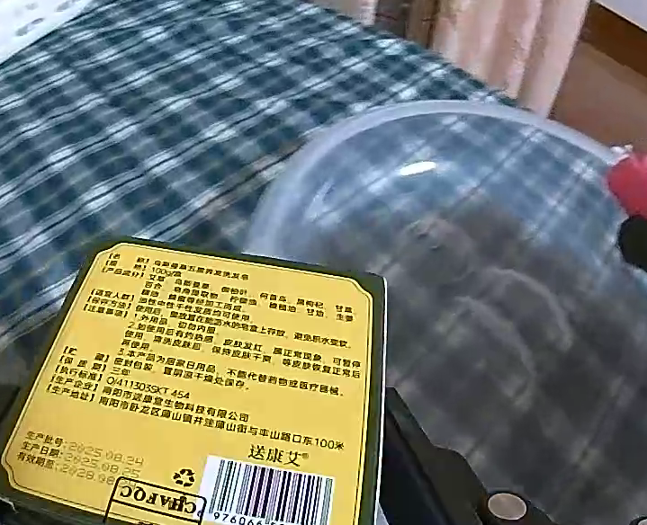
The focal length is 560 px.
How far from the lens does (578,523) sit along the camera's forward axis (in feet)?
0.588

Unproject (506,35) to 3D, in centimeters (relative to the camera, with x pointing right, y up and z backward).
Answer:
(44.3, 50.5, -115.5)

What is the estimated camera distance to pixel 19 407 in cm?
8.2

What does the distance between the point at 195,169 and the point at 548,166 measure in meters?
0.200

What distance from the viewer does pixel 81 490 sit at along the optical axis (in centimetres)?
7.5

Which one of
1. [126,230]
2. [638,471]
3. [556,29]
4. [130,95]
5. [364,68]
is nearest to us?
[638,471]

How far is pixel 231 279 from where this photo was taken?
11.0 cm

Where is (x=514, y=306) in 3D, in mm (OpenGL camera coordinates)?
(86, -20, -239)

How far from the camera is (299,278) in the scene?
0.372 ft

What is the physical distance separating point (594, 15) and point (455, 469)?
2.658 meters

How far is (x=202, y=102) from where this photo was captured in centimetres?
30.5

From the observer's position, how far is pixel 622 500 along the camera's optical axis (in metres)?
0.186

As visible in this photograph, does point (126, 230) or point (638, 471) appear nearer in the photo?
point (638, 471)

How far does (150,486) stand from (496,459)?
154 millimetres

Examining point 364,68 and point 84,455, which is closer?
point 84,455

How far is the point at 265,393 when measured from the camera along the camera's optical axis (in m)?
0.093

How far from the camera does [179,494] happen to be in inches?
3.06

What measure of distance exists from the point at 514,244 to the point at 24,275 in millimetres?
229

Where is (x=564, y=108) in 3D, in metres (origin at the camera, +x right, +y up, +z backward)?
(0.848, 0.504, -1.723)

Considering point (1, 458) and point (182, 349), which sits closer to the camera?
point (1, 458)

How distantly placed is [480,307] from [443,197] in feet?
0.218

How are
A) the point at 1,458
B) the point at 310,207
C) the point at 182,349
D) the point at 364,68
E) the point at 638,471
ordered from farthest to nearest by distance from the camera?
the point at 364,68 → the point at 310,207 → the point at 638,471 → the point at 182,349 → the point at 1,458

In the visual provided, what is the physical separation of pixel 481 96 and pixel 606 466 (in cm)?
23.5
